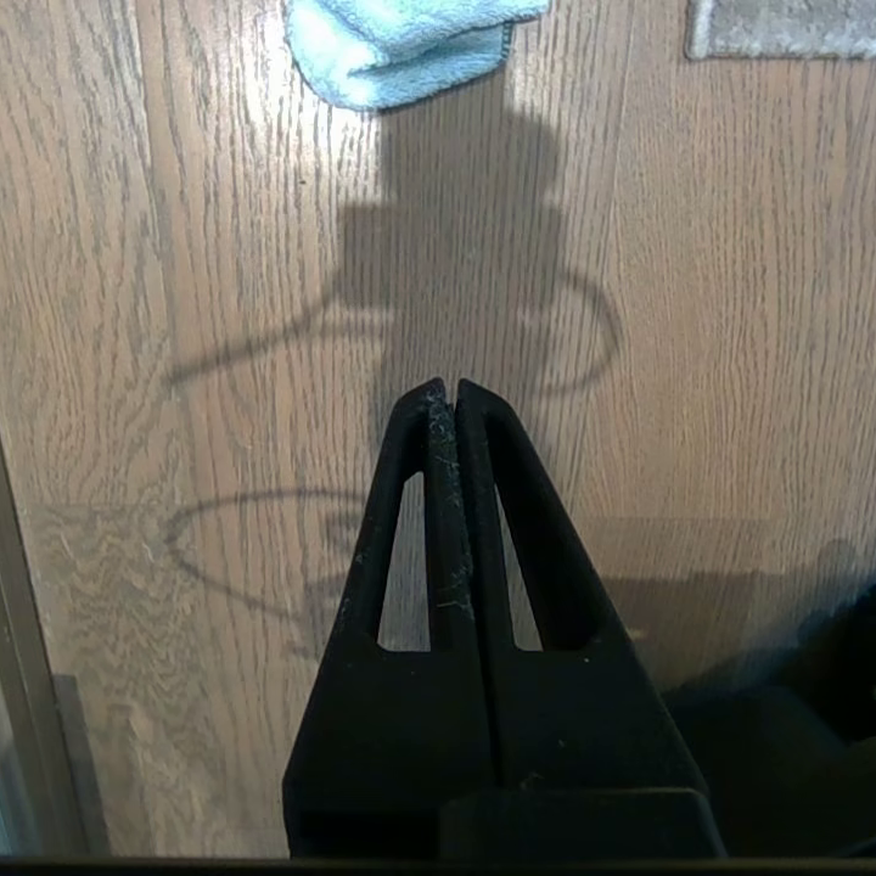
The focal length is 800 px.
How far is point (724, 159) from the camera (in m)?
0.429
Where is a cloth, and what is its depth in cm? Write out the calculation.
Position in the image: (402, 43)
Opposite edges: (292, 55), (506, 55)
Size in the image = 506 - 292 = 214 px
True size ≈ 10.7 cm
Distance from the camera = focal length × true size / size in the image = 800 × 10.7 / 214 = 40.0 cm
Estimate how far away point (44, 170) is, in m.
0.435
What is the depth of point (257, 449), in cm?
50.7
